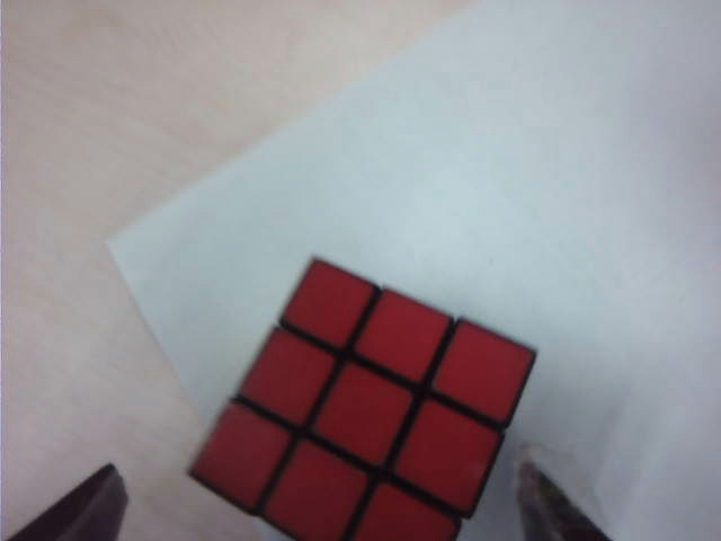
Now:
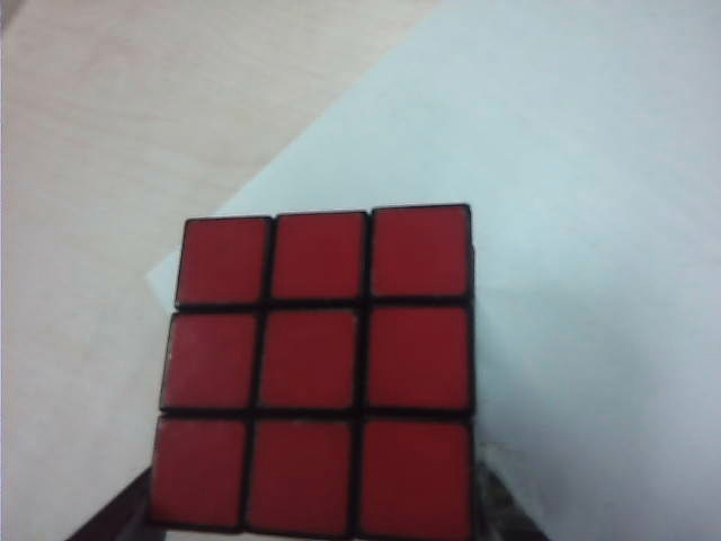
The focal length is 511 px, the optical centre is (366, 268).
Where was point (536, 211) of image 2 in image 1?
[448, 224]
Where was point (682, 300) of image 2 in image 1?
[541, 305]
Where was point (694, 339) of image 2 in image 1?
[545, 334]
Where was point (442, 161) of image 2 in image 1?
[380, 173]
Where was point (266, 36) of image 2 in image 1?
[241, 36]
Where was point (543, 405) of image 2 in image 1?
hidden
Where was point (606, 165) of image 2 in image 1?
[504, 196]
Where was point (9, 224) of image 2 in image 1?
out of view
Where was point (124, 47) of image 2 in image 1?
[102, 17]
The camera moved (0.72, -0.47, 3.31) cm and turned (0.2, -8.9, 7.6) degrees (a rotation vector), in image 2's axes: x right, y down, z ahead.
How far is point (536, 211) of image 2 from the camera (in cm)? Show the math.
Same point in image 1: (448, 224)
Lens distortion: small
Without the rotation = (448, 224) rotated by (-0.2, 8.9, -7.6) degrees = (525, 208)
Shift in x = 525 - 536 = -11 px
Pixels from centre = 525 - 366 = 159 px
Depth = (focal length · move right - pixels from centre · move ahead) / shift = (511 · 0.72 - 159 · 3.31) / (-11) = (367.92 - 526.29) / (-11) = -158.37 / (-11) = 14.4 cm
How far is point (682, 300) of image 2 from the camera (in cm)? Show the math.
Same point in image 1: (541, 305)
Lens distortion: small
Without the rotation = (541, 305) rotated by (-0.2, 8.9, -7.6) degrees = (639, 279)
Shift in x = 639 - 682 = -43 px
Pixels from centre = 639 - 366 = 273 px
Depth = (focal length · move right - pixels from centre · move ahead) / shift = (511 · 0.72 - 273 · 3.31) / (-43) = (367.92 - 903.63) / (-43) = -535.71 / (-43) = 12.5 cm
